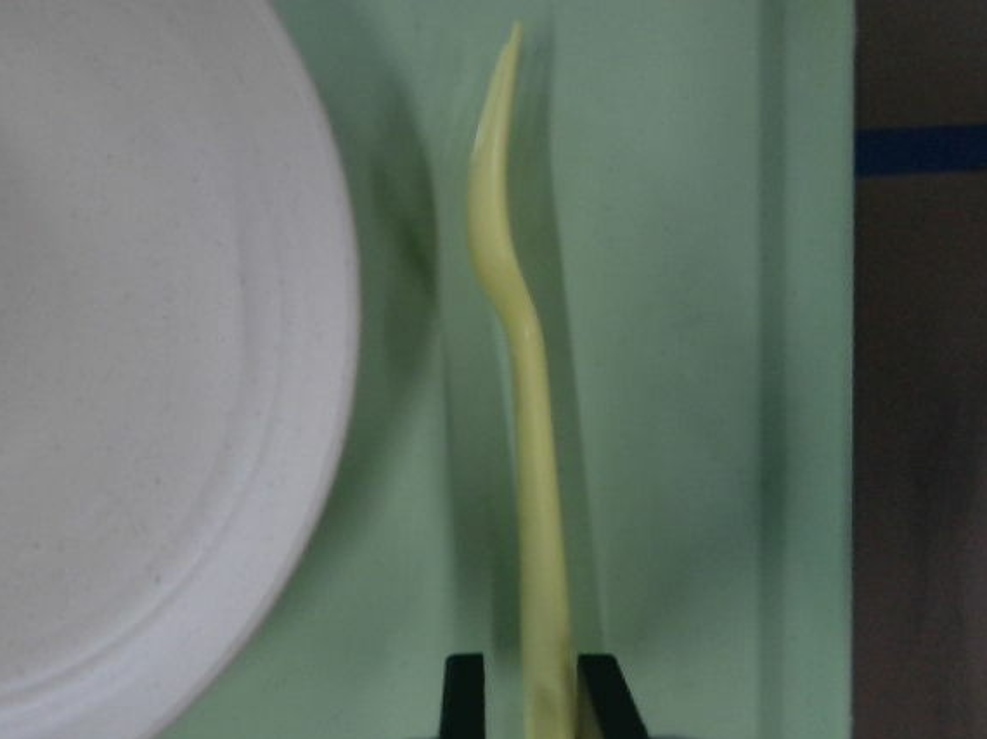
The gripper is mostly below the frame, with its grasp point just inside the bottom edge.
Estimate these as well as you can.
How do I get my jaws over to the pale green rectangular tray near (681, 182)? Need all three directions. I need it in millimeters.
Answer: right by 34 millimeters, up by 107 millimeters, forward by 26 millimeters
